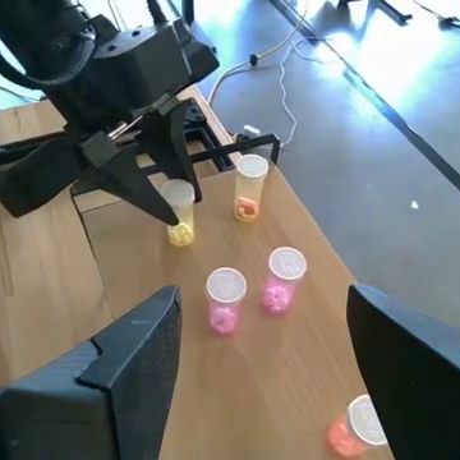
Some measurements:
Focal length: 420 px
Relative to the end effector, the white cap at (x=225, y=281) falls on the left.
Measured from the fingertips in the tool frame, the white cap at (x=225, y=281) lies 0.6 inches left, 2.9 inches down and 5.9 inches forward.
